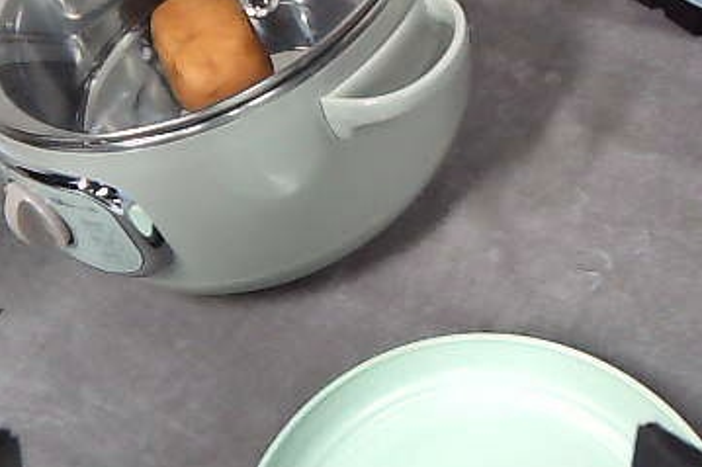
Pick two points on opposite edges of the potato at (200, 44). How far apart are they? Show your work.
Actual size ≈ 4.9 cm
Edges: (161, 65), (248, 21)
Size in the image = √((248 − 161)² + (65 − 21)²) = 97 px
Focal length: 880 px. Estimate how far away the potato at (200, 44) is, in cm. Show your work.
Depth = focal length × actual size ÷ size in the image = 880 × 4.9 ÷ 97 = 44.5 cm
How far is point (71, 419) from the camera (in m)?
0.45
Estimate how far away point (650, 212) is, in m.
0.42
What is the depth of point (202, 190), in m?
0.37
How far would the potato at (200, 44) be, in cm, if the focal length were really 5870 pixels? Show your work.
Depth = focal length × actual size ÷ size in the image = 5870 × 4.9 ÷ 97 = 296.5 cm
